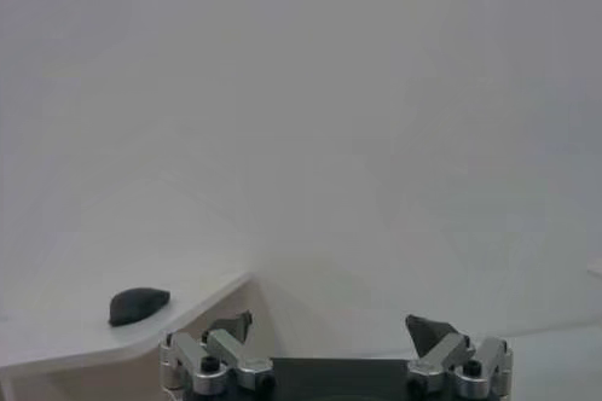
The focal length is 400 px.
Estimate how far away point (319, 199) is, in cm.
70.7
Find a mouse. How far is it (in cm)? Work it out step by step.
Position in the image: (137, 303)
Edges: (110, 310), (169, 298)
Size in the image = √((169 - 110)² + (310 - 298)²) = 60 px
Real size ≈ 8.2 cm
Distance from the camera = focal length · real size / size in the image = 400 · 8.2 / 60 = 54.7 cm
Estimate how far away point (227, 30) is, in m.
0.68
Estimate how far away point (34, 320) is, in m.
0.77
